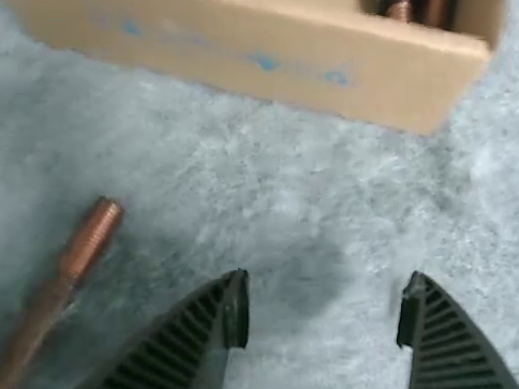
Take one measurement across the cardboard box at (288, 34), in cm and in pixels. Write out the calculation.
Real size ≈ 15.6 cm
Endpoints: (32, 34), (499, 34)
Apparent size = 499 - 32 = 467 px
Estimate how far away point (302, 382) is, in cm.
14.7
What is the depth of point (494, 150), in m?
0.173
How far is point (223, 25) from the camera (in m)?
0.141
